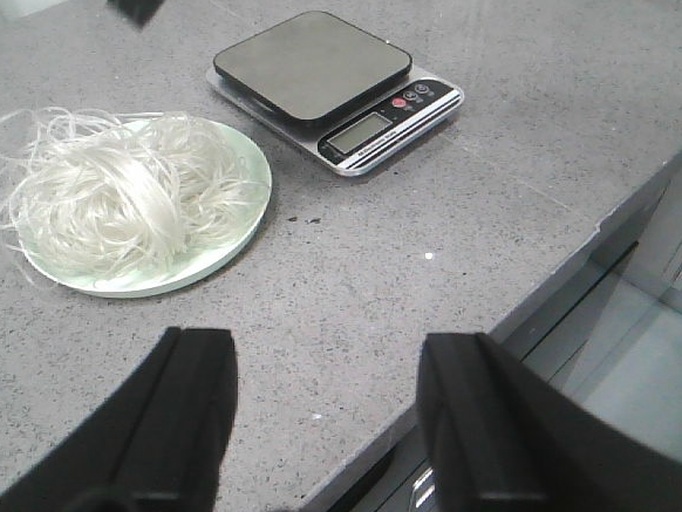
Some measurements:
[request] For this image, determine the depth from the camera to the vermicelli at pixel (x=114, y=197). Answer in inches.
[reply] That's 14.2 inches.
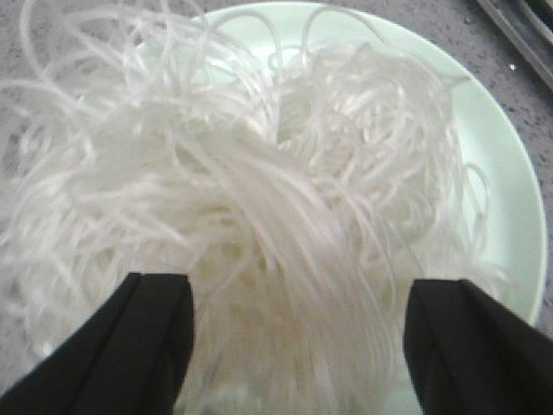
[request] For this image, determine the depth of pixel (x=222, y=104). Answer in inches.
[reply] That's 7.4 inches.
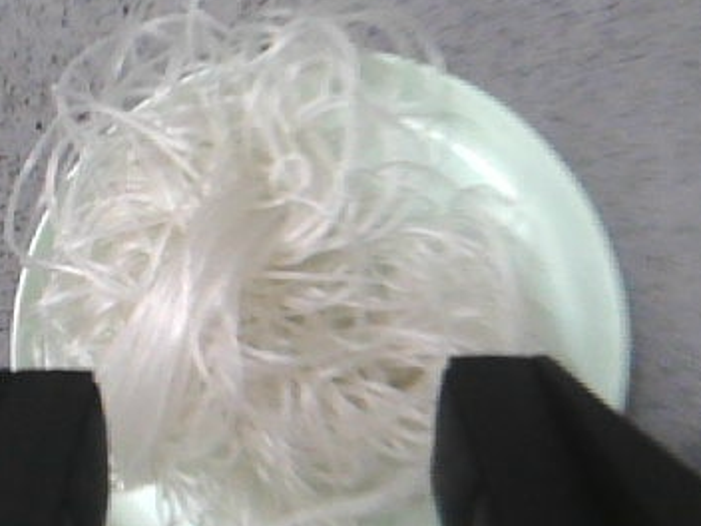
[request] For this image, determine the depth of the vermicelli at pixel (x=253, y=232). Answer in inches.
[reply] That's 9.7 inches.
